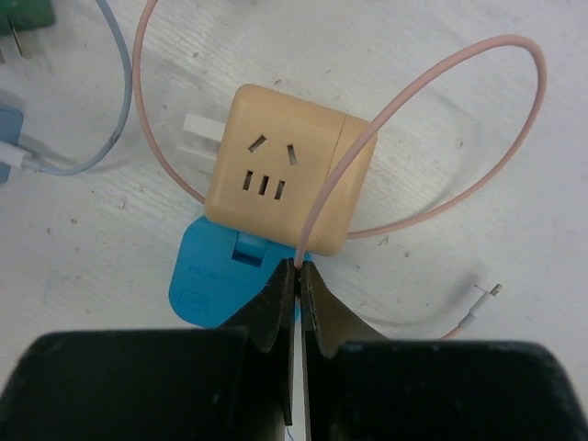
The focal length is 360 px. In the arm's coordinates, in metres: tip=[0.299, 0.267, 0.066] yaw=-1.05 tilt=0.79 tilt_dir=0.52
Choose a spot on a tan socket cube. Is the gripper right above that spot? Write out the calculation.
Tan socket cube: pixel (285, 141)
Where the gripper would land: (298, 251)
Offset right in the picture ≈ -0.006 m
Offset up in the picture ≈ 0.050 m
Picture right, in the arm's axes = (cos(yaw), sin(yaw)) = (cos(-1.05), sin(-1.05)) = (0.498, -0.867)
Picture up, in the arm's axes = (-sin(yaw), cos(yaw)) = (0.867, 0.498)
Move = offset right × picture right + offset up × picture up = -0.006 × (0.498, -0.867) + 0.050 × (0.867, 0.498) = (0.040, 0.030) m
New position = tip + move = (0.299, 0.267) + (0.040, 0.030) = (0.339, 0.297) m
Distance to move = √(0.040² + 0.030²) = 0.050 m
Lined up (within 0.02 m)? 0.050 ≥ 0.02, so no
